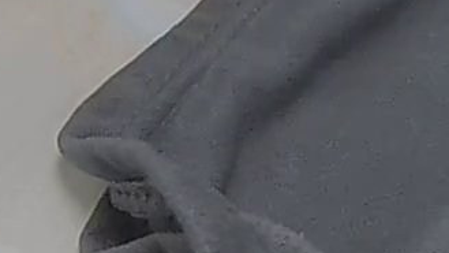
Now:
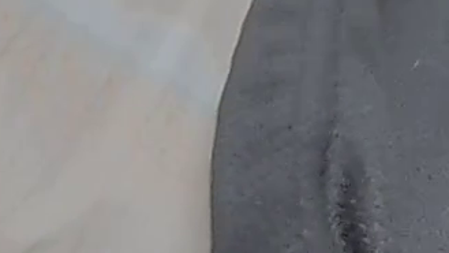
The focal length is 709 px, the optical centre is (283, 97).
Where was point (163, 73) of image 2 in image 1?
out of view
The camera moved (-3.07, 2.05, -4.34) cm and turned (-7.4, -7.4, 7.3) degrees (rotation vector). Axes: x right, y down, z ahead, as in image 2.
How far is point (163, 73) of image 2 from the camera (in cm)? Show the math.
Same point in image 1: out of view, so can't triangulate
Depth ≈ 17.0 cm
